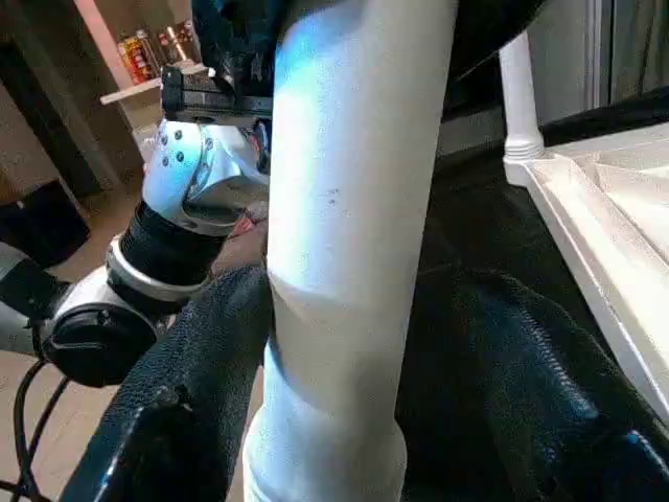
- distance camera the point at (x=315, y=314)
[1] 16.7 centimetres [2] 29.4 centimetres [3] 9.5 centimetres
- [3] 9.5 centimetres
